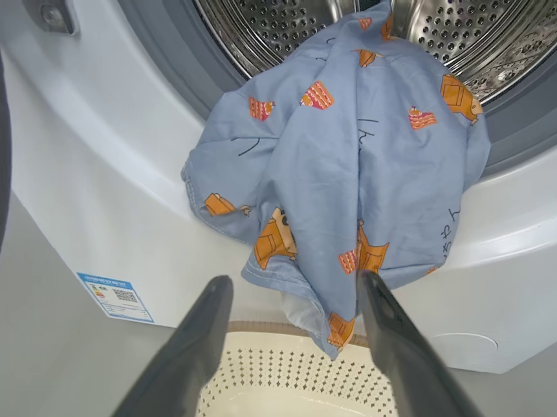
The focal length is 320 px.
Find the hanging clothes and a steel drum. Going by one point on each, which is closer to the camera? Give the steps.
Hanging clothes: at (343, 161), depth ≈ 20.7 cm
Steel drum: at (473, 32), depth ≈ 45.3 cm
Compare the depths: 20.7 < 45.3
Closer: hanging clothes
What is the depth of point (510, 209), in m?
0.246
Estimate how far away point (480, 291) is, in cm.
30.2
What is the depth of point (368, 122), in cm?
20.9
